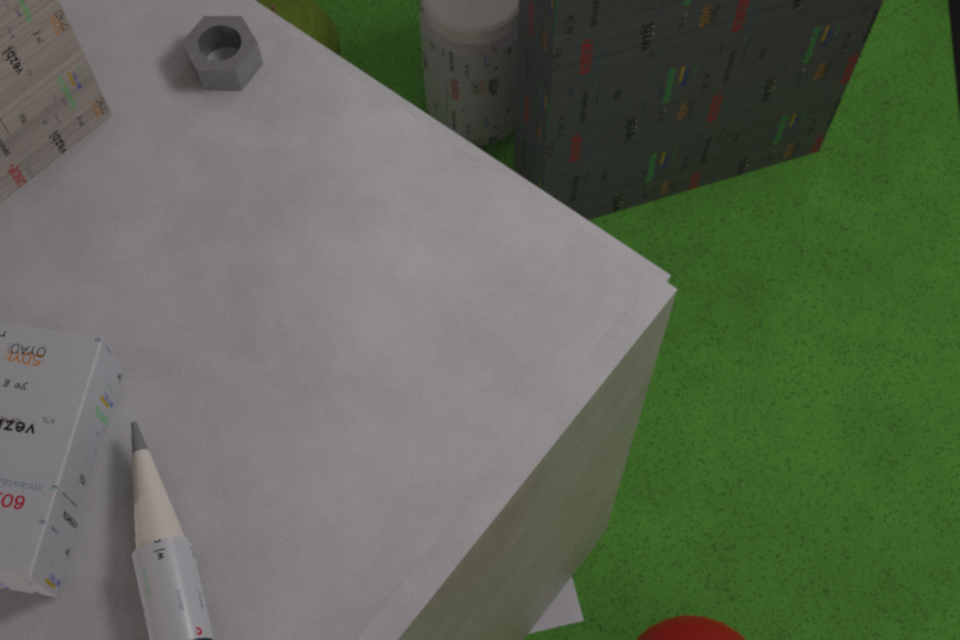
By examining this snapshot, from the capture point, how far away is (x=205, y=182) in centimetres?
49.1

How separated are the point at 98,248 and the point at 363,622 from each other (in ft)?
0.562

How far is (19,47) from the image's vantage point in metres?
0.441

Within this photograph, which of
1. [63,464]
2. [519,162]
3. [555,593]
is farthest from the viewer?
[519,162]

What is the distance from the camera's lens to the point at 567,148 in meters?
0.758

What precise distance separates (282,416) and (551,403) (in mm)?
93

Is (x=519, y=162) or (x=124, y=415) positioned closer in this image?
(x=124, y=415)

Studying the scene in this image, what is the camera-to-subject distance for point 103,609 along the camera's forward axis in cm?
42.4

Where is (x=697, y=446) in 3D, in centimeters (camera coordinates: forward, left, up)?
(78.4, -13.1, -7.6)

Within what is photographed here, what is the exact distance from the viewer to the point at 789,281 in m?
0.830

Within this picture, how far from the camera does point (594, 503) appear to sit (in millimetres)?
638

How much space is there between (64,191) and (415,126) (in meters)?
0.134

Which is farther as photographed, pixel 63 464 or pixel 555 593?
pixel 555 593

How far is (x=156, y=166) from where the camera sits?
1.622ft

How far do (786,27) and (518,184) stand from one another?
298 millimetres

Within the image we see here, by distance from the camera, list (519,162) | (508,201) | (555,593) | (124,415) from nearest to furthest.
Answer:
(124,415)
(508,201)
(555,593)
(519,162)

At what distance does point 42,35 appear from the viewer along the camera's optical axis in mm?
446

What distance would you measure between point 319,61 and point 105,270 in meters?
0.118

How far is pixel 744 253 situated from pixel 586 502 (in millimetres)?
288

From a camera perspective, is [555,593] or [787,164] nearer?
[555,593]

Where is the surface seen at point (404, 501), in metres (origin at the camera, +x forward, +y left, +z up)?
(0.438, 0.025, -0.061)

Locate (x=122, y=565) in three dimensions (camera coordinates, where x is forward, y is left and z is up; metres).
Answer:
(0.430, 0.118, -0.081)

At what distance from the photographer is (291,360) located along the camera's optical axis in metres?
0.460
